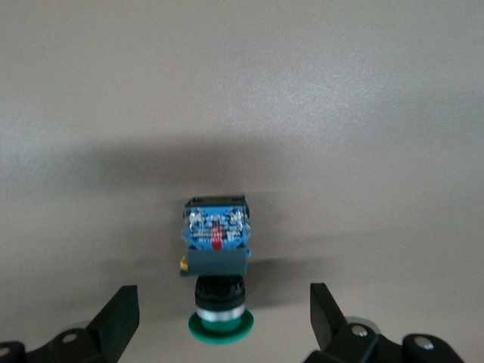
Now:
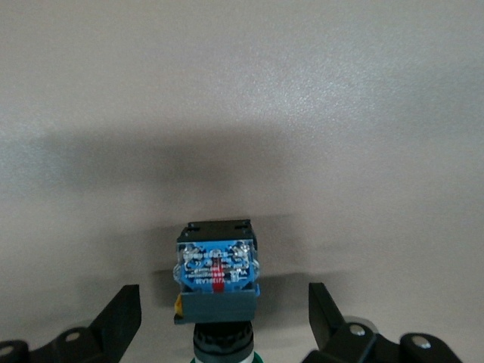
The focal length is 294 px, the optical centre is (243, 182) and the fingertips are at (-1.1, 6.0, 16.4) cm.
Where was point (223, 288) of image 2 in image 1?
[221, 246]
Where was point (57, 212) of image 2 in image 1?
[81, 212]
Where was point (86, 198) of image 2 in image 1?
[105, 199]
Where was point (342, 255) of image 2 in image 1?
[326, 243]
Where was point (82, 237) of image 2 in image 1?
[103, 230]
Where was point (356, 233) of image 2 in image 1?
[344, 226]
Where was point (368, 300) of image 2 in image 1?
[353, 284]
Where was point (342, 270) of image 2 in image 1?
[328, 257]
